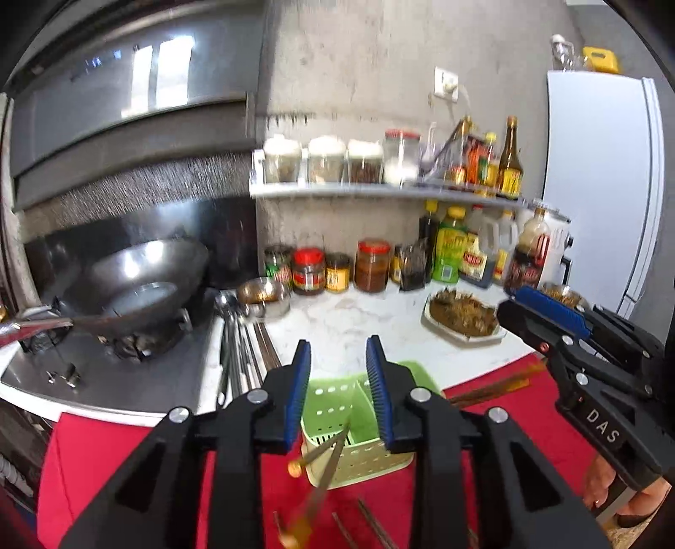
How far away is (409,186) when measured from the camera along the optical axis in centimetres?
55.2

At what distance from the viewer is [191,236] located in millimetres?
590

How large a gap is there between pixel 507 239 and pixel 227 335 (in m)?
0.860

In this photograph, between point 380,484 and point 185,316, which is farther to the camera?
point 185,316

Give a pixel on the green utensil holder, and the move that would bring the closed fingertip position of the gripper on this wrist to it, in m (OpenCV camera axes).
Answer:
(359, 452), offset (0.022, 0.126, 0.081)

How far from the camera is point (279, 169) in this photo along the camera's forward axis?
48.6 cm

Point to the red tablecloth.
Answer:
(85, 456)

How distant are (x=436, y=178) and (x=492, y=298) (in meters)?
0.405

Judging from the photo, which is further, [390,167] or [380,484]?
[390,167]

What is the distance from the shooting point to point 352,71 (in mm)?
494

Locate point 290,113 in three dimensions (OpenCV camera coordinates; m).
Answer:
(-0.110, -0.410, 0.521)

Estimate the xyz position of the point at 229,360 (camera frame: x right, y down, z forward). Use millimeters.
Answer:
(-203, 143, 447)

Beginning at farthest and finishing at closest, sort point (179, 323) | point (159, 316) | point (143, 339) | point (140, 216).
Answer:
point (140, 216) > point (179, 323) > point (143, 339) > point (159, 316)

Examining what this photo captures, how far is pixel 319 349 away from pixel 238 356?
0.162 m

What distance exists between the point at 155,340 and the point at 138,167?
0.432 m

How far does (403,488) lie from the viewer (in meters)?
0.247

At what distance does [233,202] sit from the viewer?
0.585 meters

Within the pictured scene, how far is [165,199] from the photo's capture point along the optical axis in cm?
52.9

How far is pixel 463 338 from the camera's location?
493mm
